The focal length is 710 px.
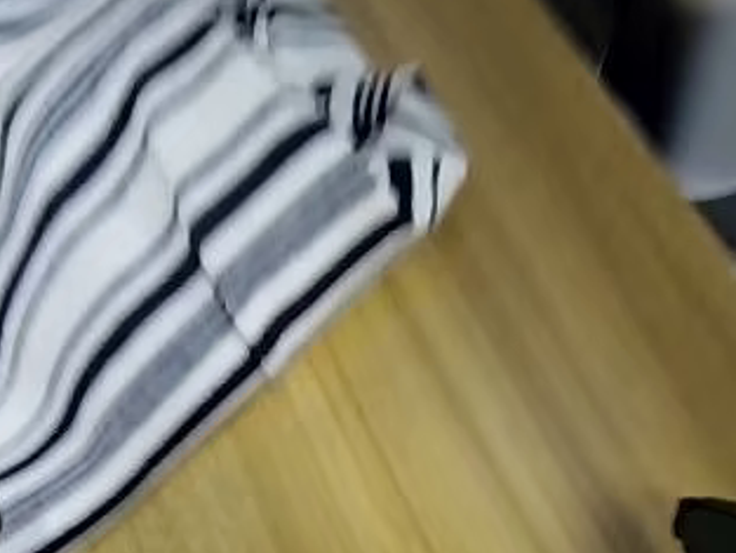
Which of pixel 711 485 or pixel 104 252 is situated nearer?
pixel 711 485

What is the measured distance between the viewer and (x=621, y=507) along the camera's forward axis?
97mm

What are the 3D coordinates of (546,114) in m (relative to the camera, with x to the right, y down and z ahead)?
(0.028, -0.025, 0.125)

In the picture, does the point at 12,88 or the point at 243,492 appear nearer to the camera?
the point at 243,492

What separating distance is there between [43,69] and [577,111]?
10.4cm

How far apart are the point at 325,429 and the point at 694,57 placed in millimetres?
104

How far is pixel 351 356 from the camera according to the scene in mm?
115

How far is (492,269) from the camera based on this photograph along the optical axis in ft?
0.380

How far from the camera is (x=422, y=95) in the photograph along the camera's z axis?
0.423 ft

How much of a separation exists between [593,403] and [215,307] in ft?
0.206

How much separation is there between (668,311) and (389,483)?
0.156ft

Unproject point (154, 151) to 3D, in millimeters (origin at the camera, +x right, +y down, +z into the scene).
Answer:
(-39, -22, 135)

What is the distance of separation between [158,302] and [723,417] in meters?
0.090

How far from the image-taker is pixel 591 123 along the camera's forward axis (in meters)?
0.122

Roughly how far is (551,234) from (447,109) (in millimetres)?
28

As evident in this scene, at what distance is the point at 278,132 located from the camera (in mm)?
130

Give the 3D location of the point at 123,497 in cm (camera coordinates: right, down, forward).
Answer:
(-4.1, 3.7, 11.3)

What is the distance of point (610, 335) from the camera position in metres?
0.108

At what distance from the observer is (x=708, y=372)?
0.336ft

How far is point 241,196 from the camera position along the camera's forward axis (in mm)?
127
